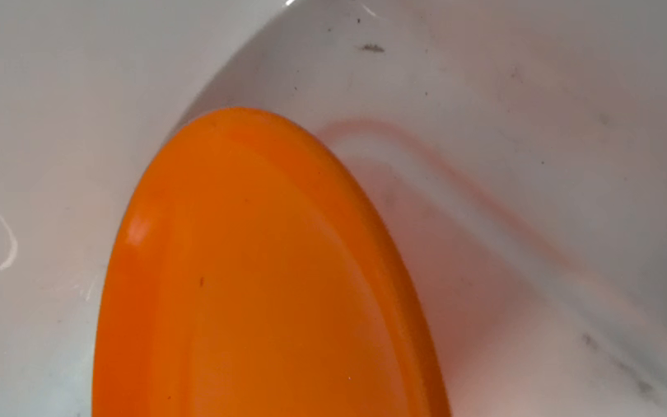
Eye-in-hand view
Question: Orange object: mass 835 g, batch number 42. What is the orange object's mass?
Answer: 835 g

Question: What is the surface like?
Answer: It is a smooth, glossy, pale surface with some dark specks and smudges.

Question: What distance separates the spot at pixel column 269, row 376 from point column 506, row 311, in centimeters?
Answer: 6.2

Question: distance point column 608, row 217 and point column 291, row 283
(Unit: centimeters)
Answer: 7.6

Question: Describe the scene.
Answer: A smooth, glossy object with a rounded end comes up from the bottom of the view, and it is bright orange. Around it is a pale, shiny surface with a curved edge, a faint reddish reflection and a few dark specks.

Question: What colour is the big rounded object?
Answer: Bright orange

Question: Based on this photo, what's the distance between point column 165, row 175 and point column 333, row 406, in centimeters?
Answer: 8.0

